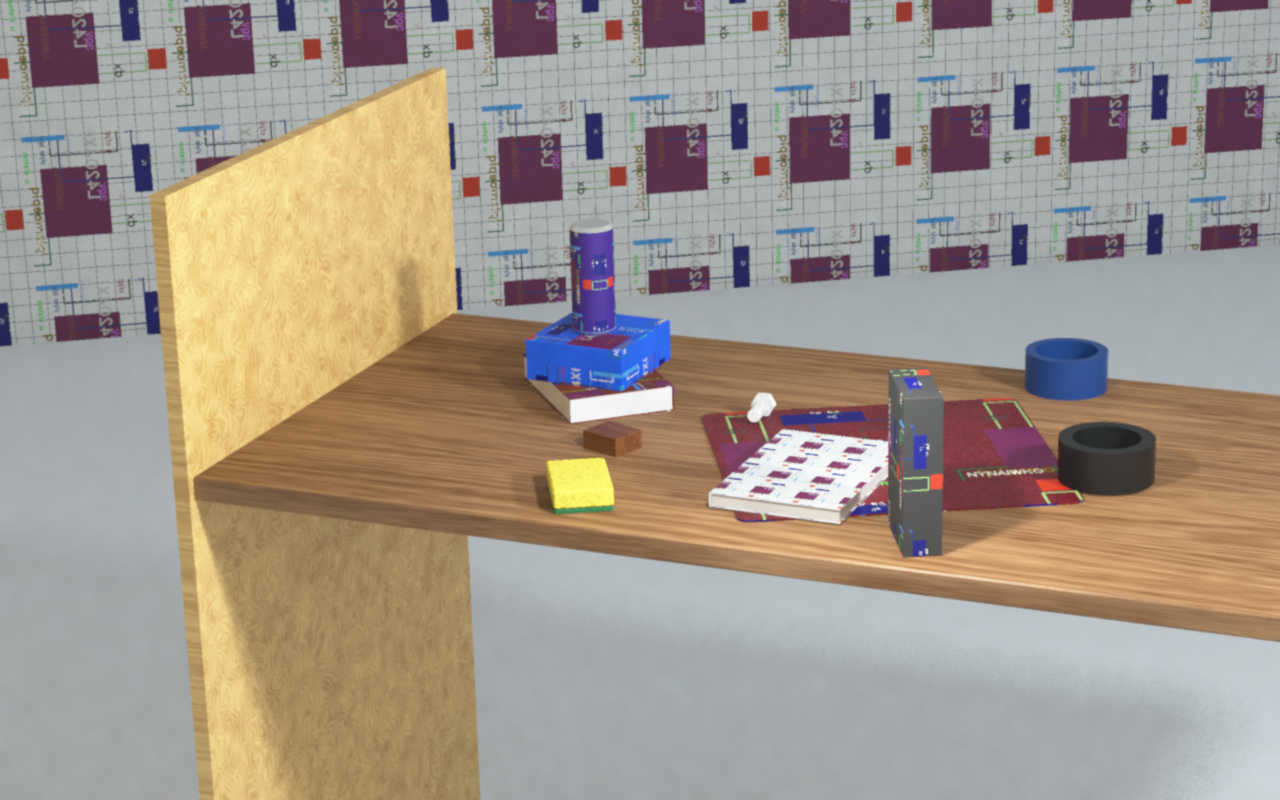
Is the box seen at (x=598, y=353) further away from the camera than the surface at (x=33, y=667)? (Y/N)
N
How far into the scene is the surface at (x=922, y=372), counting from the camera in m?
~2.96 m
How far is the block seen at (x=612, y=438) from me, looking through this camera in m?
~3.24 m
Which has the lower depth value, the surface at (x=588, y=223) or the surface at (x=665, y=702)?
the surface at (x=588, y=223)
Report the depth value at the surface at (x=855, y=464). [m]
~3.15 m
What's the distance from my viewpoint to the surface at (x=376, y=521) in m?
~3.14 m
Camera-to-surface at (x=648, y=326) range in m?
~3.45 m
